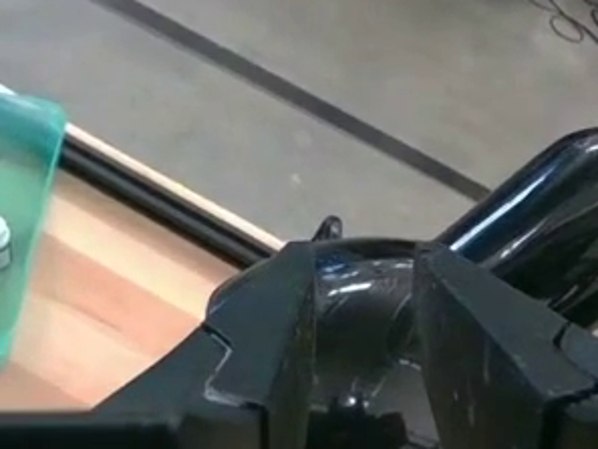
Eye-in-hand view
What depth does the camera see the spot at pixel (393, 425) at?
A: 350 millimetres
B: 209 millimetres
B: 209 millimetres
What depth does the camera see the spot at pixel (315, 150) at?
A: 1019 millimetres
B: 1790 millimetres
B: 1790 millimetres
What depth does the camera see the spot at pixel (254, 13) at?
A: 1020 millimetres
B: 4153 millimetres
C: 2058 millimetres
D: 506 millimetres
C: 2058 millimetres
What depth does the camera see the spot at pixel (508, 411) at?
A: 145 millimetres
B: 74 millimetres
B: 74 millimetres
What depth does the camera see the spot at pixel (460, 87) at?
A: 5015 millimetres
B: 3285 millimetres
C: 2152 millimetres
C: 2152 millimetres
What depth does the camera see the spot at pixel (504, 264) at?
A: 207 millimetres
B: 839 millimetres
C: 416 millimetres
A: 207 millimetres
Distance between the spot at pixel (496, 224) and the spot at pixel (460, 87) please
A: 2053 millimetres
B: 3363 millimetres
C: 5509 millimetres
A: 2053 millimetres
